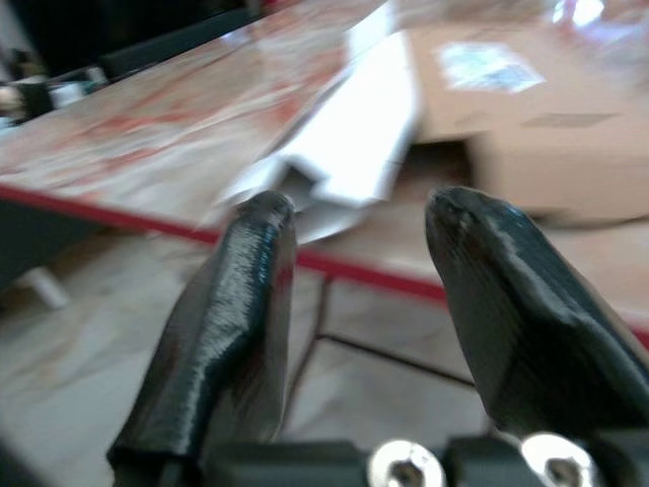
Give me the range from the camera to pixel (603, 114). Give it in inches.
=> Around 8.7 inches
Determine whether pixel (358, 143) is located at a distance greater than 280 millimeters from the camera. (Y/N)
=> N
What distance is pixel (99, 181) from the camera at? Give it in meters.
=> Around 0.348 meters
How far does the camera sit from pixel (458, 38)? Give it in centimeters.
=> Around 35.4 centimeters
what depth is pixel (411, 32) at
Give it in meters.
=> Around 0.379 meters
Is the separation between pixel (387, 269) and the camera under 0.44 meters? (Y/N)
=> Y
